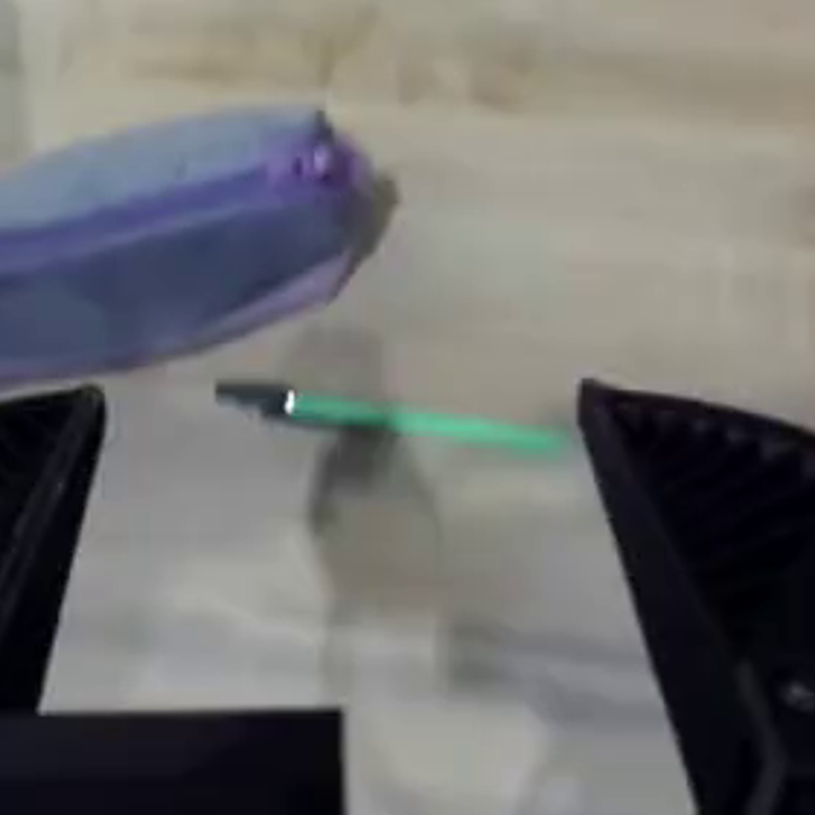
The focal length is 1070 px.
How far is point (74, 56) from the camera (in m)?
0.481
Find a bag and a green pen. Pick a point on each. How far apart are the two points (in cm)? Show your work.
Bag: pixel (112, 257), depth: about 37.3 cm
Green pen: pixel (277, 403), depth: about 44.0 cm
Offset in the image plane: about 7.9 cm
Depth offset = 44.0 - 37.3 = 6.7 cm
Straight-line distance = sqrt(offset in the image plane^2 + depth offset^2) = sqrt(7.9^2 + 6.7^2) = 10.4 cm
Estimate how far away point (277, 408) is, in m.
0.440
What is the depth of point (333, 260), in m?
0.424
